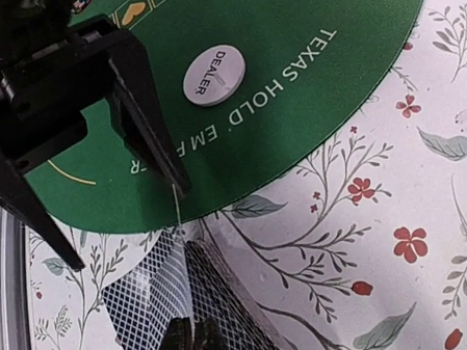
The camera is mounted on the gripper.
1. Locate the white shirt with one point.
I'd need a view that shows the white shirt, and this one doesn't.
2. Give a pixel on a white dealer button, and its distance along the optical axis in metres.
(214, 73), 0.234 m
